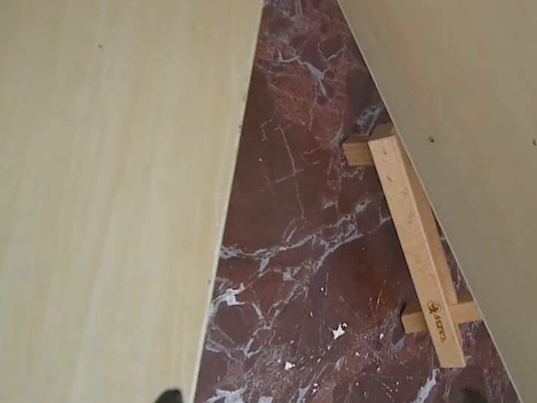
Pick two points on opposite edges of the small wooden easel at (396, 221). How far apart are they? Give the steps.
Real size ~ 18.8 cm
Endpoints: (359, 138), (463, 366)
Apparent size = sqrt((463 - 359)**2 + (366 - 138)**2) = 251 px
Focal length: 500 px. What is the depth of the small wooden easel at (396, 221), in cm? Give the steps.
Distance from the camera = focal length * real size / apparent size = 500 * 18.8 / 251 = 37.5 cm
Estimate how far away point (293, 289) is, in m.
0.361
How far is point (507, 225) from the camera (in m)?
0.279
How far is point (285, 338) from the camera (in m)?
0.355
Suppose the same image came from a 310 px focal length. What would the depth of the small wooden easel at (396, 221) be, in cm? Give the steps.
Distance from the camera = focal length * real size / apparent size = 310 * 18.8 / 251 = 23.2 cm
